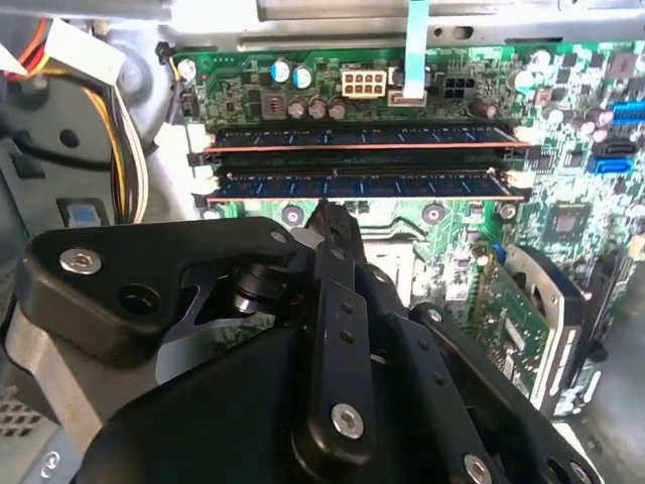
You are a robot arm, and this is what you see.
Point 552,400 lies at roughly 17.9 centimetres from the camera.
Point 61,252 lies at roughly 6.8 centimetres from the camera.
Point 351,168 lies at roughly 19.4 centimetres from the camera.
Point 376,18 lies at roughly 18.0 centimetres from the camera.
